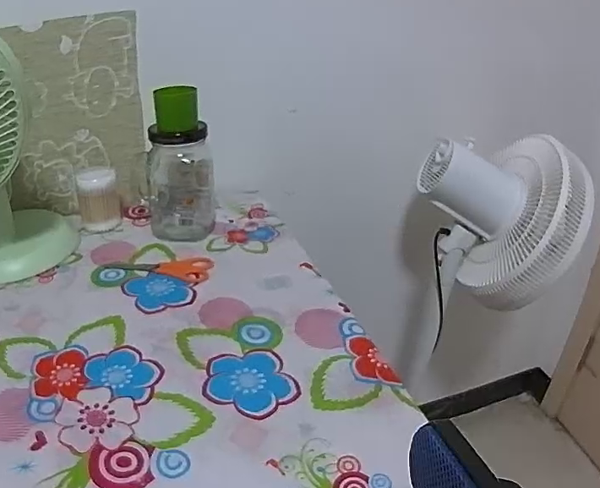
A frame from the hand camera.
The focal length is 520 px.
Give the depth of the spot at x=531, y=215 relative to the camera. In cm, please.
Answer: ~71.9 cm.
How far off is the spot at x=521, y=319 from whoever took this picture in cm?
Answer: ~122.2 cm.
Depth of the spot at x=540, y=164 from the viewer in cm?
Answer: ~74.4 cm.
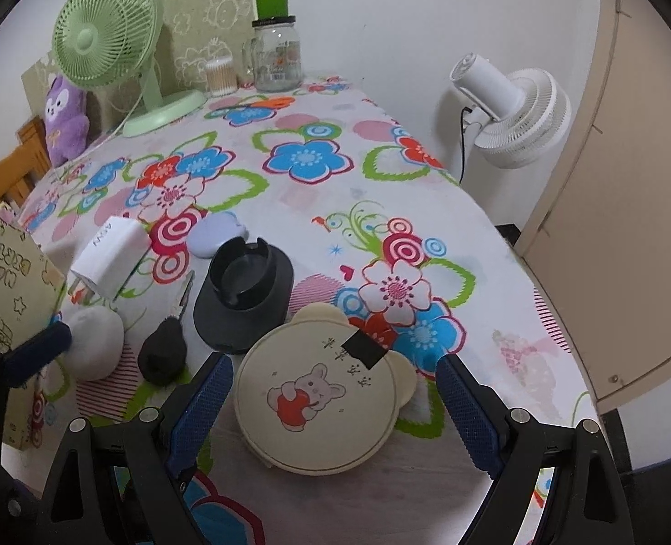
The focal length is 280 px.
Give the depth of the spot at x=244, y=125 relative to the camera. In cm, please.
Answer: ~30.6 cm.
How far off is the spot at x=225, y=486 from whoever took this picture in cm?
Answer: ~9.0 cm.
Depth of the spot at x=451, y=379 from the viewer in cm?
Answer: ~9.4 cm.
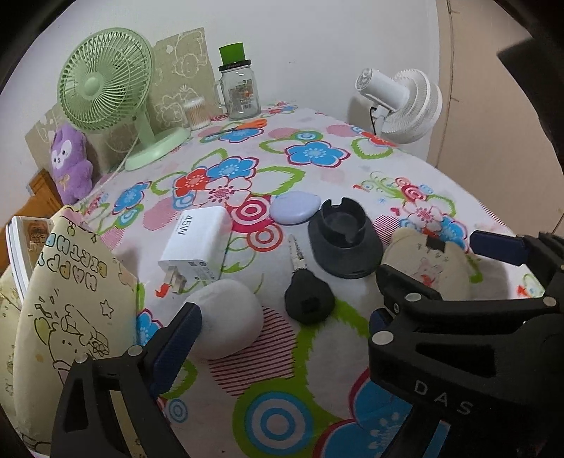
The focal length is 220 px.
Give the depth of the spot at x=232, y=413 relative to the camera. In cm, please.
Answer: ~9.4 cm.
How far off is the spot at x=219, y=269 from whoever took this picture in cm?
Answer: ~15.6 cm.
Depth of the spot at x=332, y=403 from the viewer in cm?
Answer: ~9.3 cm.
